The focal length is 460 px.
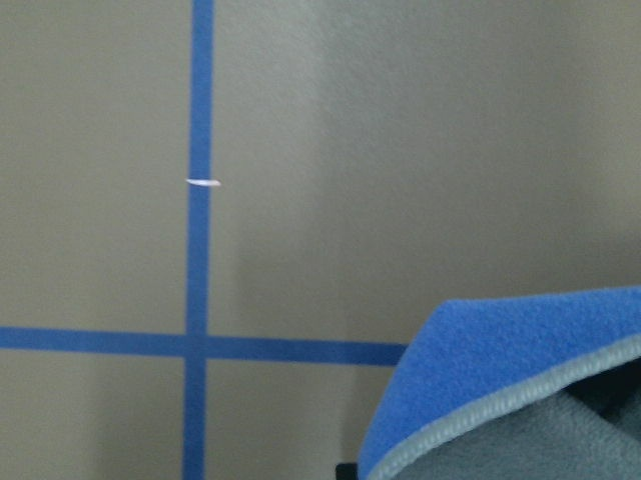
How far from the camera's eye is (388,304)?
25.4cm

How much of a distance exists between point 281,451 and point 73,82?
247 mm

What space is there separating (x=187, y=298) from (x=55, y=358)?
8.5 centimetres

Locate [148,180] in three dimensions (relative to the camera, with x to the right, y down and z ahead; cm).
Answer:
(-10.0, -3.4, 26.9)

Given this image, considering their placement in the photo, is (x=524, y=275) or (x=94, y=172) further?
(x=94, y=172)

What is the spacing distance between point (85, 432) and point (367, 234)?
7.62 inches

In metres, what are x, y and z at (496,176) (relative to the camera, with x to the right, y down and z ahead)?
(0.096, -0.034, 0.255)

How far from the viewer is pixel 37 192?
10.79 inches

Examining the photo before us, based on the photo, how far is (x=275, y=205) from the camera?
0.861 feet

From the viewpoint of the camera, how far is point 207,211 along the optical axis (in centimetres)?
26.4

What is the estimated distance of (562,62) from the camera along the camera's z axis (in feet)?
0.838

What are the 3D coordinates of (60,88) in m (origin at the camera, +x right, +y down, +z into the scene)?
(-0.157, -0.091, 0.278)

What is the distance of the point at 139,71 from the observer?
0.275 metres

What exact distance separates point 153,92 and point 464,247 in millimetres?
200

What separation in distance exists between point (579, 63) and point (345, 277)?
17.5cm

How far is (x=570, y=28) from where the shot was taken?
10.09 inches

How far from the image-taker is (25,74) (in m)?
0.281

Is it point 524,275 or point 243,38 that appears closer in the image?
point 524,275

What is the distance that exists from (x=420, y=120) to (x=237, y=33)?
0.119 m

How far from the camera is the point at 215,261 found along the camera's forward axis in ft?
0.858
